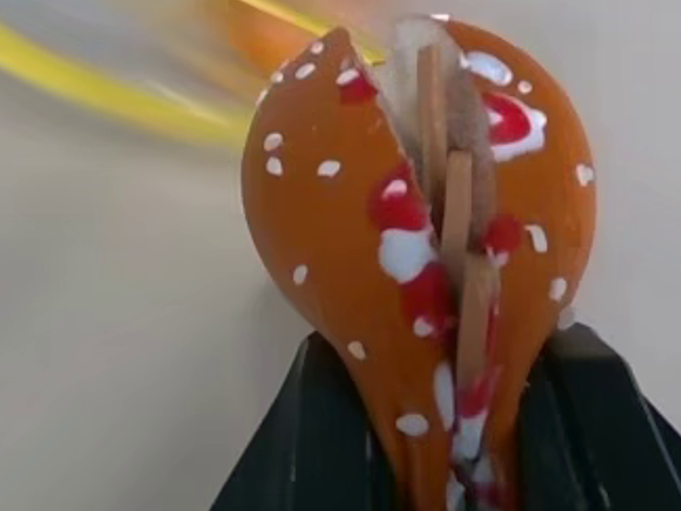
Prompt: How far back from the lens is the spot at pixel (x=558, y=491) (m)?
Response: 0.061 m.

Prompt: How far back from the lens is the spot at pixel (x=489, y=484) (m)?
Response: 0.064 m.

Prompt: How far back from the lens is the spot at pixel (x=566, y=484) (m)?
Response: 0.062 m.

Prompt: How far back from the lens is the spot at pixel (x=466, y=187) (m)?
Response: 0.073 m.

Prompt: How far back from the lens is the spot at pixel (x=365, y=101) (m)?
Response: 0.078 m.

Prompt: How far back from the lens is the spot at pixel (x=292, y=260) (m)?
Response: 0.076 m.

